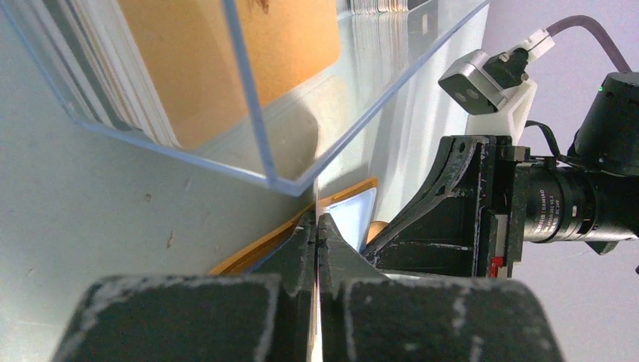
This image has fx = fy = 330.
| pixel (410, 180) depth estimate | 34.4 centimeters |
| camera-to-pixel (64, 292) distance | 8.2 centimeters |
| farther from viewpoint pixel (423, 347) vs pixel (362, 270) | pixel (362, 270) |
